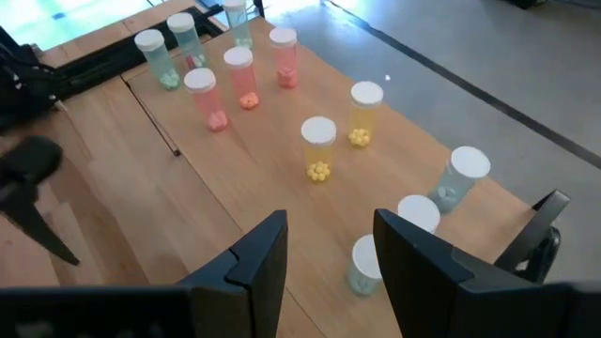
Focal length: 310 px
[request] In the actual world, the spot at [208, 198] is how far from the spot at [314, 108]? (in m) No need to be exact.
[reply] Close to 0.22 m.
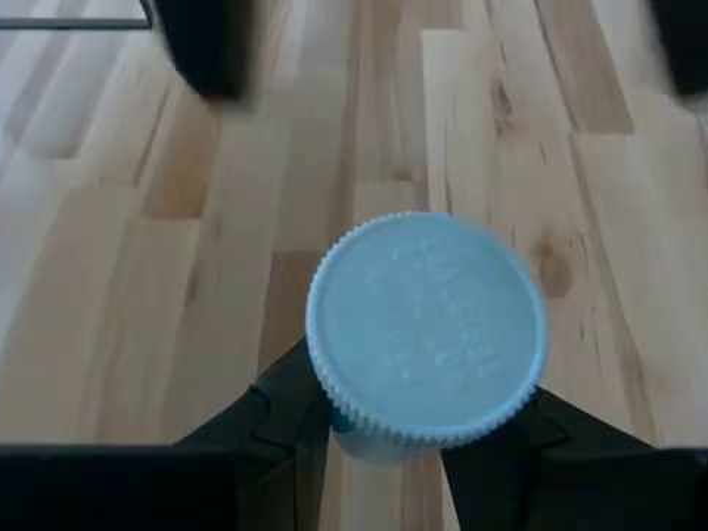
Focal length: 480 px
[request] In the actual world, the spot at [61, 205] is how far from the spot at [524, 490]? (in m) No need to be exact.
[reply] Close to 0.30 m.
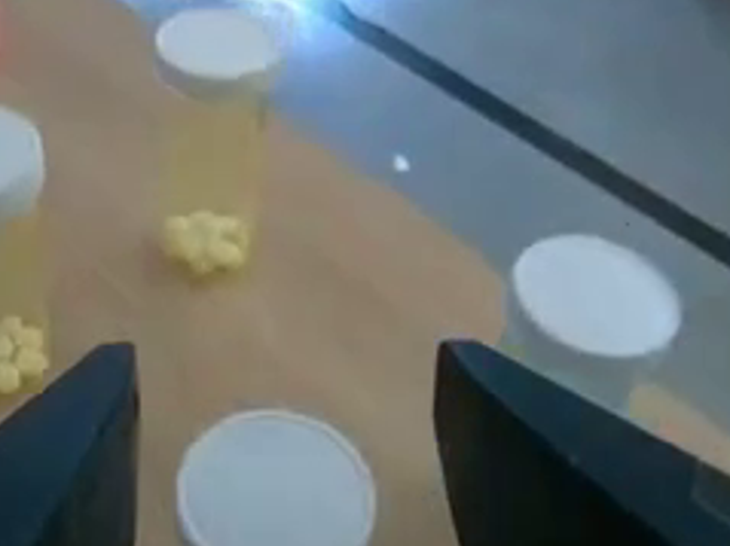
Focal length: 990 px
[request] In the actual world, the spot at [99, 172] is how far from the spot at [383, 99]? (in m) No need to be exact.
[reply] Close to 1.82 m.
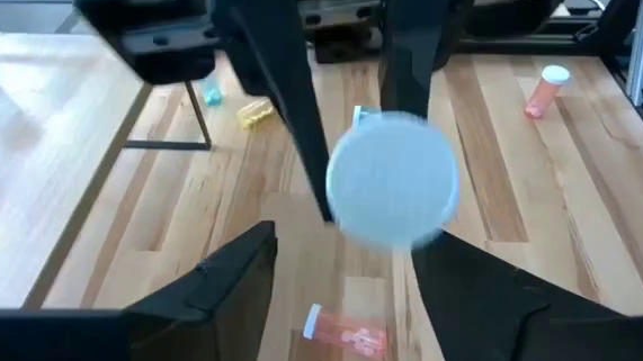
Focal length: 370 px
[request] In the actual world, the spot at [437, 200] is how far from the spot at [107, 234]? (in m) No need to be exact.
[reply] Close to 0.38 m.
